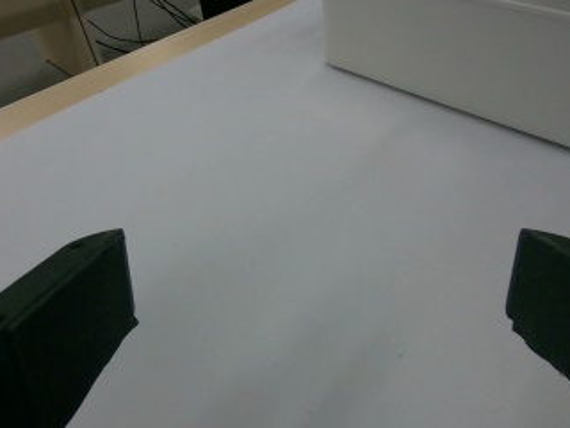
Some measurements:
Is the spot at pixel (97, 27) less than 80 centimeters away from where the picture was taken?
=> No
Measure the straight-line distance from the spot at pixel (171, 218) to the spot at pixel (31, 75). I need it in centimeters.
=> My estimate is 194.9 centimeters.
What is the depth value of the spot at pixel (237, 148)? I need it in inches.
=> 12.5 inches from the camera.
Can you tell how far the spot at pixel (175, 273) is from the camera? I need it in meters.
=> Approximately 0.235 meters.
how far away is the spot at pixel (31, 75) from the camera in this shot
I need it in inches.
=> Approximately 69.3 inches.
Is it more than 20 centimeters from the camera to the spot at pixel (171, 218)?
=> Yes
